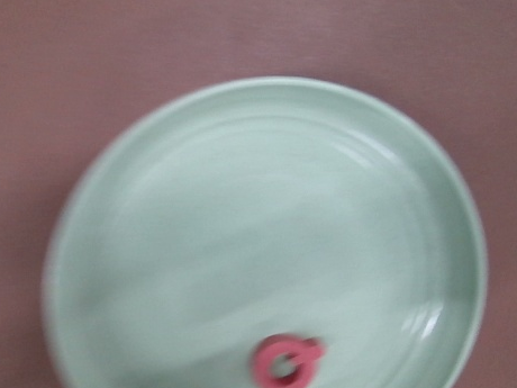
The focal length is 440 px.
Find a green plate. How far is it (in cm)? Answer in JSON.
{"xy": [269, 206], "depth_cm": 20.6}
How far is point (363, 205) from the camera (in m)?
0.21
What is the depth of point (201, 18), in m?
0.19
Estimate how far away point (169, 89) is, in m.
0.19
